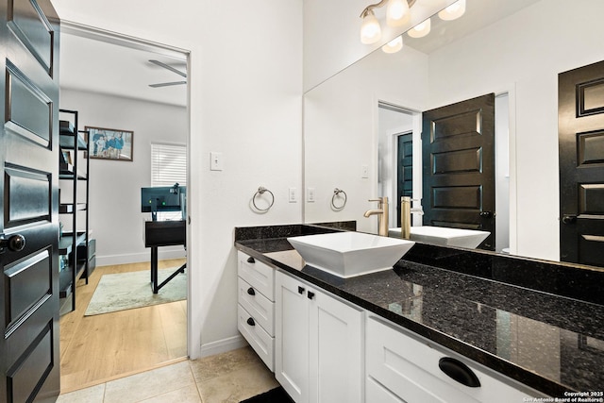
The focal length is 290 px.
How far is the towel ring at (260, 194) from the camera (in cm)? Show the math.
Opposite edges: (262, 186), (262, 213)
Actual size ≈ 19.9 cm
Size in pixels = 213 - 186 = 27 px
Depth = focal length · actual size / size in pixels = 290 · 19.9 / 27 = 213.7 cm
